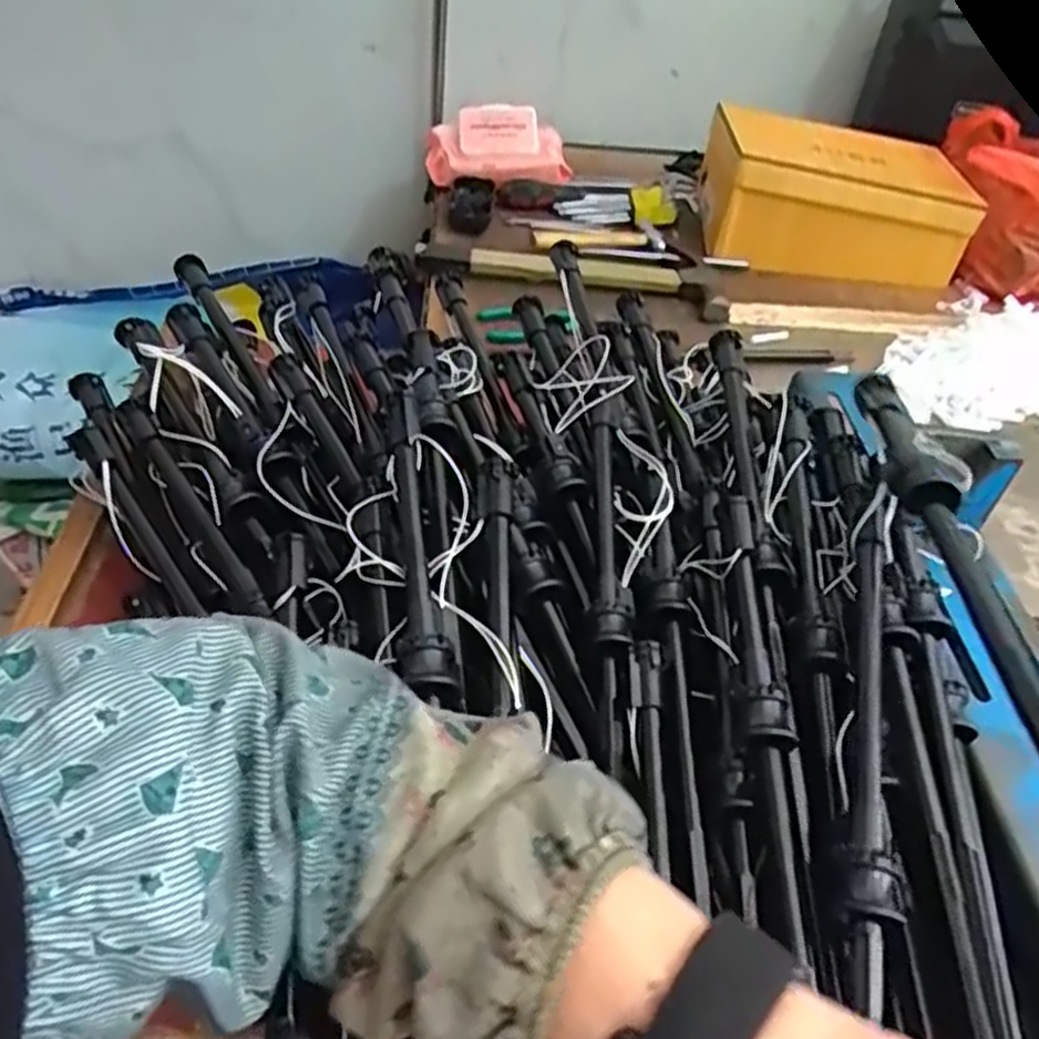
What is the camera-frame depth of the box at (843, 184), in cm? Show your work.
Opposite edges: (702, 175), (976, 231)
Real size parallel to the image plane ≈ 32.9 cm
Apparent size = √((976 − 702)² + (231 − 175)²) = 280 px
Focal length ≈ 850 px
Depth = focal length × real size / apparent size = 850 × 32.9 / 280 = 99.9 cm
